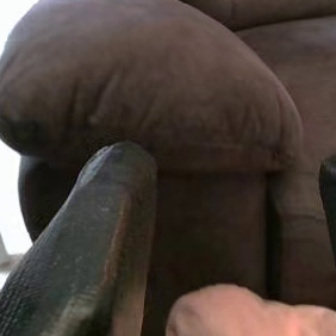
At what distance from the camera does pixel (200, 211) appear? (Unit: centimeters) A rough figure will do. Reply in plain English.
The distance from the camera to pixel (200, 211) is 46 centimetres.
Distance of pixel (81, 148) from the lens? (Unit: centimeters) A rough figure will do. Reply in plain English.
In this image, the depth of pixel (81, 148) is roughly 38 centimetres.
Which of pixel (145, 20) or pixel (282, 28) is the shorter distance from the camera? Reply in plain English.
Of pixel (145, 20) and pixel (282, 28), the shallower in depth is pixel (145, 20).
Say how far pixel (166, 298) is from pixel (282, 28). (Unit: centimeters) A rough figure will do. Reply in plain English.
A straight line from pixel (166, 298) to pixel (282, 28) would be 52 centimetres long.
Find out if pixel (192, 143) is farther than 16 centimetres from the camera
Yes
